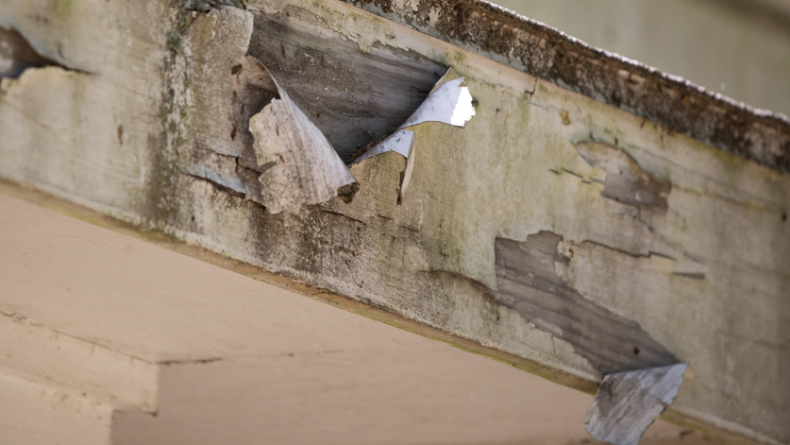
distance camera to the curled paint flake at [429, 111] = 71 centimeters
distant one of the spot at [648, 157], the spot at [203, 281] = the spot at [648, 157]
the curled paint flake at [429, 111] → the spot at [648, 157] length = 21 centimeters
